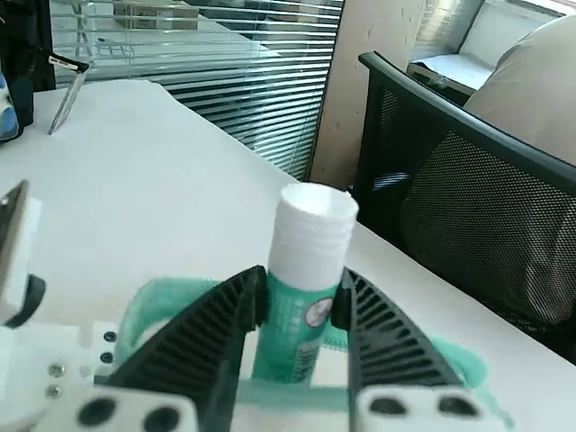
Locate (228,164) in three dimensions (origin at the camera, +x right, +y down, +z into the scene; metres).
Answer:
(-0.092, -0.070, 0.541)

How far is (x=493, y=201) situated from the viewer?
1.814ft

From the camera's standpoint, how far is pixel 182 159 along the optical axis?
20.48 inches

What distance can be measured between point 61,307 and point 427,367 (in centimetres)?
32.5

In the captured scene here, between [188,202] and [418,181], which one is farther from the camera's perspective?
[418,181]

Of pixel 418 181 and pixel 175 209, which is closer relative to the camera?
pixel 175 209

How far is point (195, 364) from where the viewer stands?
89mm

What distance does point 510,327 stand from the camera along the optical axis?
1.490 ft

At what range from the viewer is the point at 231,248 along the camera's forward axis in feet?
1.398

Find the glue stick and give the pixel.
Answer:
(310, 235)

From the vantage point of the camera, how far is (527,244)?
53.7 centimetres

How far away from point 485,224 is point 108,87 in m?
0.581

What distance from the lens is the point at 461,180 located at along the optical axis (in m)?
0.580

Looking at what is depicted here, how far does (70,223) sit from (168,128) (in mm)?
218

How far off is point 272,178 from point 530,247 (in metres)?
0.353

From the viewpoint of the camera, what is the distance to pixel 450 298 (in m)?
0.462

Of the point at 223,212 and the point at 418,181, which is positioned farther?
the point at 418,181

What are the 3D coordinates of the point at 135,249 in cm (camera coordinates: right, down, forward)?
(-15.5, 3.2, 39.1)
